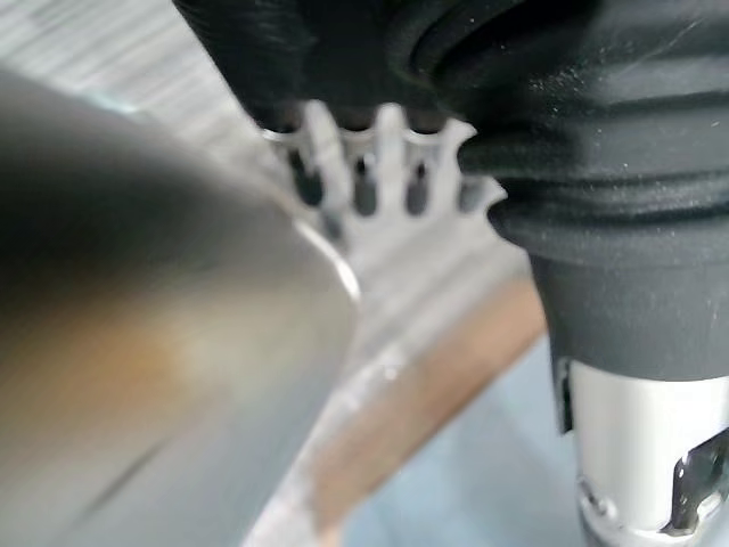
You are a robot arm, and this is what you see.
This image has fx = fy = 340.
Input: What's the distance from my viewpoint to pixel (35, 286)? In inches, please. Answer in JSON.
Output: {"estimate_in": 3.4}
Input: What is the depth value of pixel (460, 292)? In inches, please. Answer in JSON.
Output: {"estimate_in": 26.1}
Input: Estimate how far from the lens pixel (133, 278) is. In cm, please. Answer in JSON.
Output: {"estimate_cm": 10.2}
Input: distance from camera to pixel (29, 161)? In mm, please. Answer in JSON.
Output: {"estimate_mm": 95}
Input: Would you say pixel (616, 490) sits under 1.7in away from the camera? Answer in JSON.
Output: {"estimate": false}
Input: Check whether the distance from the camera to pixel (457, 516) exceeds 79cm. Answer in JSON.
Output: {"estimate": false}
